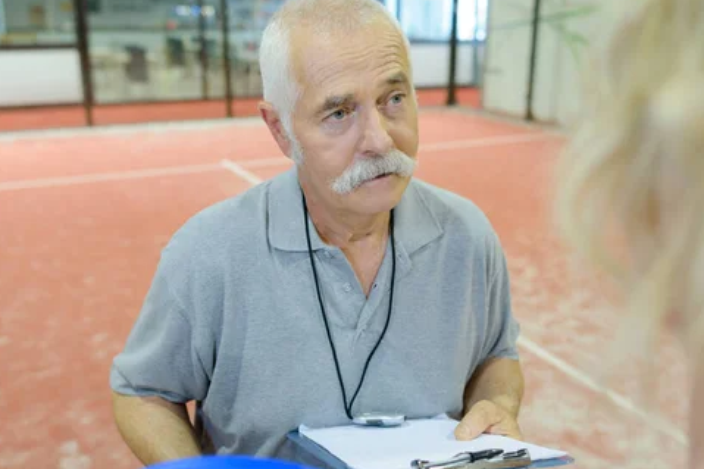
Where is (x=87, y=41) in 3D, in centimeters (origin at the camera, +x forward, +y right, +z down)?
(1066, -371, -270)

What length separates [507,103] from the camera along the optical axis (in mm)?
11218

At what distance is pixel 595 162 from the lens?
1.67 ft

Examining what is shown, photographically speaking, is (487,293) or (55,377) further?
(55,377)

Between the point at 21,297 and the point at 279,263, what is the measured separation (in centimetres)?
322

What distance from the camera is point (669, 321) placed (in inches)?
20.1

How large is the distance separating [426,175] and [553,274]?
2862 mm

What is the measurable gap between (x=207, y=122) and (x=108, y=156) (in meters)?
2.50

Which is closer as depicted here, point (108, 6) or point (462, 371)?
point (462, 371)

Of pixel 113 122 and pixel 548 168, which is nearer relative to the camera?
pixel 548 168

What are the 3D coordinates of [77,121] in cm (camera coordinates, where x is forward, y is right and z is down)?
(1068, -386, -159)

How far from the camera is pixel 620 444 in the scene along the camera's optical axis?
9.57 feet

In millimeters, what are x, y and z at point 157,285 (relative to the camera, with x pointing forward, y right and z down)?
(1501, -386, 103)

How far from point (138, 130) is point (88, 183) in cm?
325

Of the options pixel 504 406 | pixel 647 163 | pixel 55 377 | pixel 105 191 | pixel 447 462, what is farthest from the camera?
pixel 105 191

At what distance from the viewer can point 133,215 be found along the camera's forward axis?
5804 mm

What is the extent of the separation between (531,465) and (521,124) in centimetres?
977

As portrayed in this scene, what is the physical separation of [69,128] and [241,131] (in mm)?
2235

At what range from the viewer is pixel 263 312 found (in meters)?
1.49

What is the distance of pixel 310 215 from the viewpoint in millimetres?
1633

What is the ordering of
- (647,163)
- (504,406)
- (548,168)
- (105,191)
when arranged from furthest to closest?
(105,191), (504,406), (548,168), (647,163)

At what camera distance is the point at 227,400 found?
5.03ft

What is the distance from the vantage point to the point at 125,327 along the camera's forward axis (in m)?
3.92
